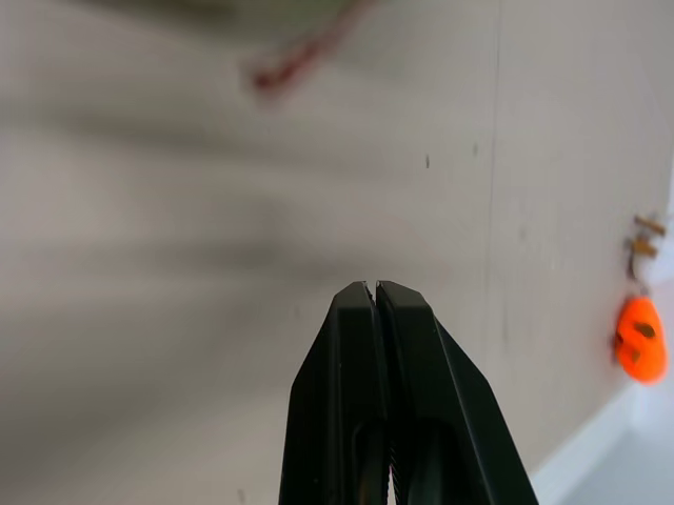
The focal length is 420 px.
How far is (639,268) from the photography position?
48.1cm

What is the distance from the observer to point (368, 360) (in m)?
0.07

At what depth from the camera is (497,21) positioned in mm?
248

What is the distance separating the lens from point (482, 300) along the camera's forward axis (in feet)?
0.95

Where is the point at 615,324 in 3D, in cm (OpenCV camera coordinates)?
(35.8, 9.1, 51.6)

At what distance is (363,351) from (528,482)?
29 millimetres

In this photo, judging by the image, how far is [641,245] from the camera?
48.0 cm

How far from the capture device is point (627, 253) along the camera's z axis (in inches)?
19.49

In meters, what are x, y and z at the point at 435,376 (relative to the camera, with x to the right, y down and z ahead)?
(0.016, 0.019, 0.064)

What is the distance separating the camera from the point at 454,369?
67 millimetres

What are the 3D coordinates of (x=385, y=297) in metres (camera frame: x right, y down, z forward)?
(0.011, 0.009, 0.082)

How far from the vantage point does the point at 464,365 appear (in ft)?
0.23

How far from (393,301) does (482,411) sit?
25 millimetres

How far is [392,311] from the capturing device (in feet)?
0.25
